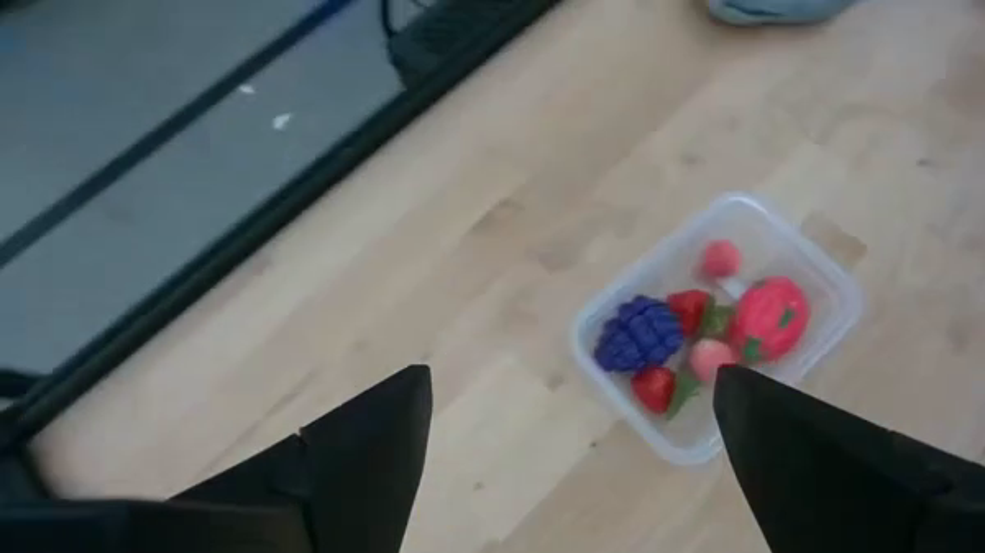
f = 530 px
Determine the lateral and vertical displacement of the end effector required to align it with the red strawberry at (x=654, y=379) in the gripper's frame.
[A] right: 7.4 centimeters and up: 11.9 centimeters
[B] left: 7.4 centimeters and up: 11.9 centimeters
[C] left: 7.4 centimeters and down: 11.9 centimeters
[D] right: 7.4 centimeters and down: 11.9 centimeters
[D]
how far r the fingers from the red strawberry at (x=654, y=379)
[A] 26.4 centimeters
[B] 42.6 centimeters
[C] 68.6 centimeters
[A]
